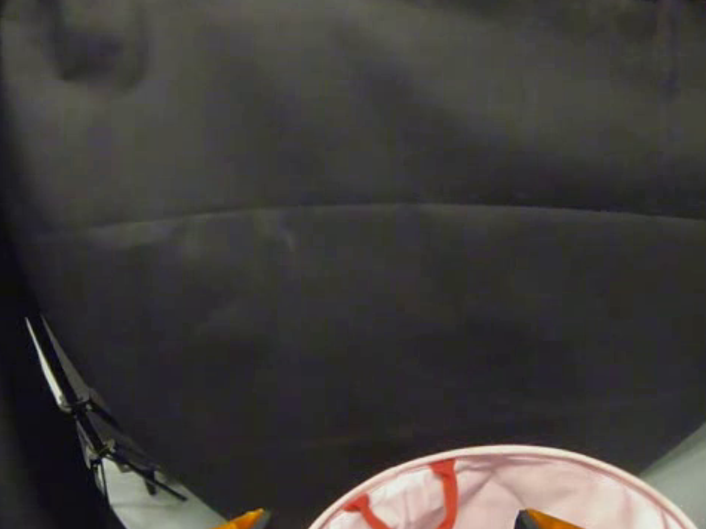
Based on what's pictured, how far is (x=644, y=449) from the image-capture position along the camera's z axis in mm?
744

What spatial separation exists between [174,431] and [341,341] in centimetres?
31.3

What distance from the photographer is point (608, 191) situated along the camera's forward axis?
50.9 centimetres

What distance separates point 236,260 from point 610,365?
0.553 meters

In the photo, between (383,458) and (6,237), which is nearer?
(6,237)

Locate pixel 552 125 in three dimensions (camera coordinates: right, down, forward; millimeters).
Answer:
(220, -185, 482)

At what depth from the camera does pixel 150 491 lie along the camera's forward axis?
3.277 feet

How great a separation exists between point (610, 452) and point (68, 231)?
0.967 m

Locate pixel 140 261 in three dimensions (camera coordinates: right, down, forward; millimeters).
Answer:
(-248, -9, 513)

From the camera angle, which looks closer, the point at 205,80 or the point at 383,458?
the point at 205,80

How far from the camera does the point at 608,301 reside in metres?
0.567

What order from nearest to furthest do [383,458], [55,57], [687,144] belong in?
[55,57] → [687,144] → [383,458]

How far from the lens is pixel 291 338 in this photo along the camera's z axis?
1.882ft

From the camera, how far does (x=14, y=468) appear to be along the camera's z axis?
15.19 inches

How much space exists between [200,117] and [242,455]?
21.69 inches

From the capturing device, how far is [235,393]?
60.5cm

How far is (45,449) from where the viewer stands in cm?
47.0
